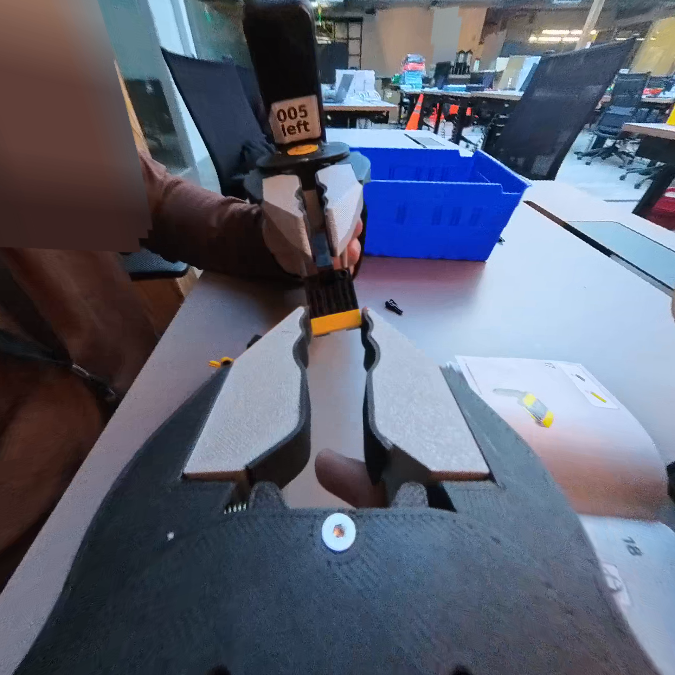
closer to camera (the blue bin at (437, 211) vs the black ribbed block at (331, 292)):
black ribbed block
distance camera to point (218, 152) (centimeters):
107.7
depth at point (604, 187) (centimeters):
323.8
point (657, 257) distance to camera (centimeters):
41.6
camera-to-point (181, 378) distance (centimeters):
24.5
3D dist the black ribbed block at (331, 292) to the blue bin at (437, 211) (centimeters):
28.3
